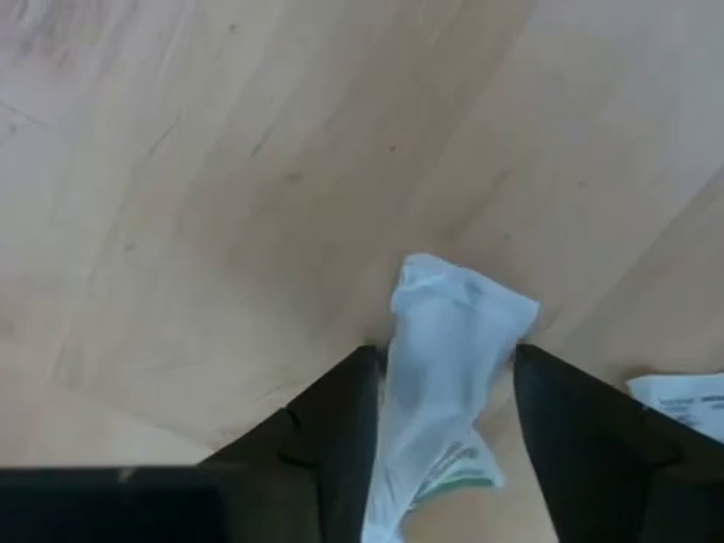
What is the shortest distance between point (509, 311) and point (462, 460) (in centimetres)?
3.8

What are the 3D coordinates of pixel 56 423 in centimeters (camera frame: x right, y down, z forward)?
(-7.8, 3.9, 13.0)

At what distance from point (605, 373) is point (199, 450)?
4.09 inches

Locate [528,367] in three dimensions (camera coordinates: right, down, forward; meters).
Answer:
(0.033, 0.019, 0.094)

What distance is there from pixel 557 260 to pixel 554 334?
1.7cm

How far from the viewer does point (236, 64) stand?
0.278ft

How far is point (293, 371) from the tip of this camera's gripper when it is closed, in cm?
3.5

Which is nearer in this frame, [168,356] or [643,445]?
[643,445]

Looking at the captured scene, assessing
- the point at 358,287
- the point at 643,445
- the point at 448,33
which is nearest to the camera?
the point at 643,445

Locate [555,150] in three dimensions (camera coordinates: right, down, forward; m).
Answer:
(0.035, -0.022, 0.086)

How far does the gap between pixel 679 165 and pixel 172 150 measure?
0.095 m

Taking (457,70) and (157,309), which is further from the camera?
(157,309)

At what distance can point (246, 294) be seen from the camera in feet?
0.352

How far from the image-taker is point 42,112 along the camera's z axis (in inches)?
3.72

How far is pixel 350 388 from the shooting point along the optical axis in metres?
0.082

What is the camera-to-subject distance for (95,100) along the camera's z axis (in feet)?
0.300

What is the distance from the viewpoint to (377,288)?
0.101 metres

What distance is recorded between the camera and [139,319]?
115 millimetres

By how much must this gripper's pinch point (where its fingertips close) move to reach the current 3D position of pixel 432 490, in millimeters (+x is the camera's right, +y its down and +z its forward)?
(-2, 31, 5)

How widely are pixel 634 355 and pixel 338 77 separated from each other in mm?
85

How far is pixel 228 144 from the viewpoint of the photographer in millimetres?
91

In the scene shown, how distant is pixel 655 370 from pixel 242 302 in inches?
3.69

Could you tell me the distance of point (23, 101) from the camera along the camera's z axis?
94mm

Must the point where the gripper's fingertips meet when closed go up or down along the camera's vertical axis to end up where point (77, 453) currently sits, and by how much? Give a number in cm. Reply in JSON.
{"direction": "down", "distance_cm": 2.8}

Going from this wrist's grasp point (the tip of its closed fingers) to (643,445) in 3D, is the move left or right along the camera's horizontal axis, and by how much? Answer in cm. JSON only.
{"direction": "right", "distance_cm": 1.7}

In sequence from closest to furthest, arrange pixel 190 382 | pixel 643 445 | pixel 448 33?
pixel 643 445 < pixel 448 33 < pixel 190 382

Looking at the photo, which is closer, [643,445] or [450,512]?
[643,445]
